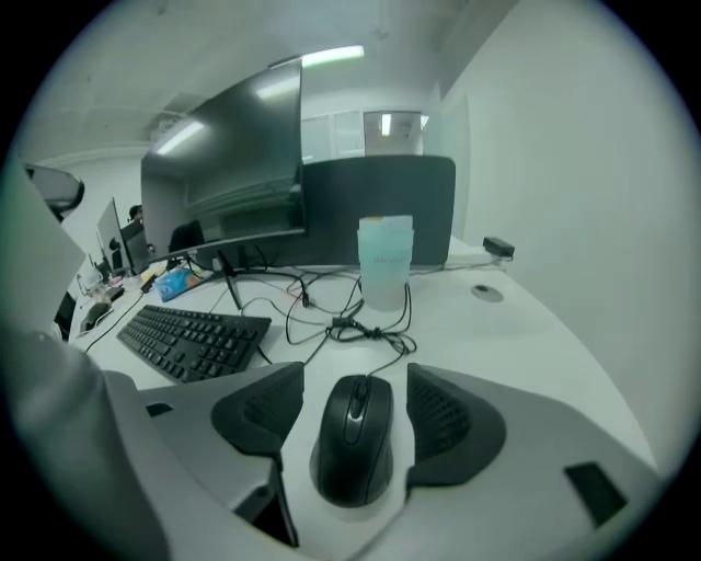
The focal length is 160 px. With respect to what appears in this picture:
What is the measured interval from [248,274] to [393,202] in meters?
0.453

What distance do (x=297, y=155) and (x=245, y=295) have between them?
31.2 cm

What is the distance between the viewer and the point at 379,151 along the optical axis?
2.509 meters

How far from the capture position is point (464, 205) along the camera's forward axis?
1.648 m

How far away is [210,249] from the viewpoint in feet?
1.021

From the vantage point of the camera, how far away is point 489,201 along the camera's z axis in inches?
48.75

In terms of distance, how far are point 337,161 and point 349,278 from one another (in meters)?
0.262

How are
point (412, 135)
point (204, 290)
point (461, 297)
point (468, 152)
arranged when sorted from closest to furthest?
point (461, 297) < point (204, 290) < point (468, 152) < point (412, 135)

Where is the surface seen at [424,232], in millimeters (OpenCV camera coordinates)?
(160, -109, 349)

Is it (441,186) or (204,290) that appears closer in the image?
(441,186)

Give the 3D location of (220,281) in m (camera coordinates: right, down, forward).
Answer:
(-0.405, -0.001, 0.429)

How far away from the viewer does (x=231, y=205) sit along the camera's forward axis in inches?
10.74

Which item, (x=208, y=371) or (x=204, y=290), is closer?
(x=208, y=371)

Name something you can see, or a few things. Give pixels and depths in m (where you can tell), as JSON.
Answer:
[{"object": "keyboard", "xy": [191, 334]}, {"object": "pale bottle", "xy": [383, 263], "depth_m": 0.221}, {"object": "black wired mouse", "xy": [357, 438]}]

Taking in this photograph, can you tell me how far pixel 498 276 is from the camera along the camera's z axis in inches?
13.89

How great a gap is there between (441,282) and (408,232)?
193 mm

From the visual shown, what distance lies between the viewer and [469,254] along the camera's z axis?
1.364ft

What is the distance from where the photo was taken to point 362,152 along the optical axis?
238.6 cm
